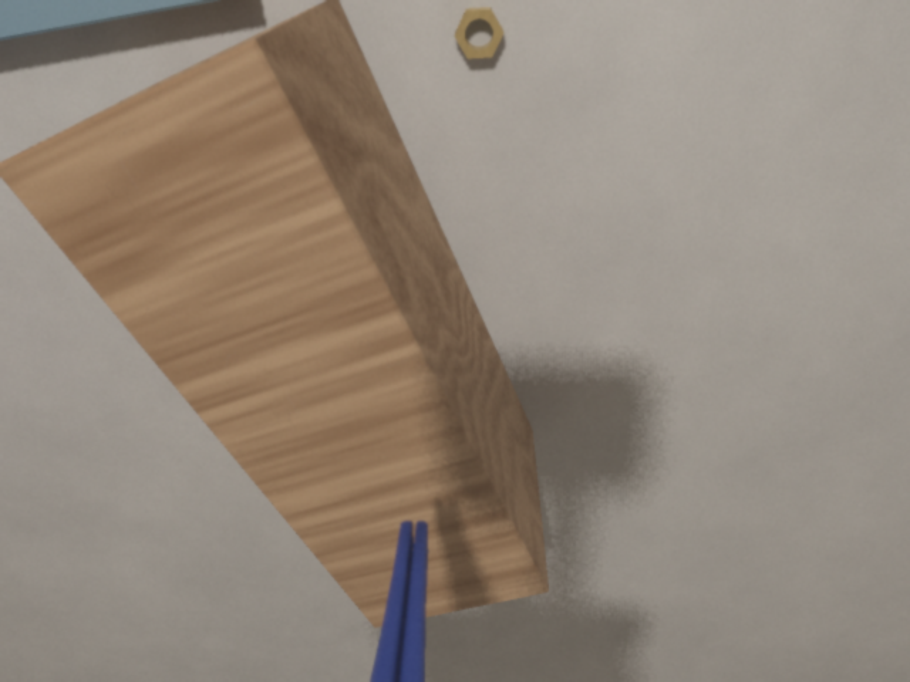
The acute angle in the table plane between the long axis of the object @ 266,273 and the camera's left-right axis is 68°.
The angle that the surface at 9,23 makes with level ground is 0°.
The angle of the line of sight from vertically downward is 34°.
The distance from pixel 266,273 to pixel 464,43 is 9.5 cm.
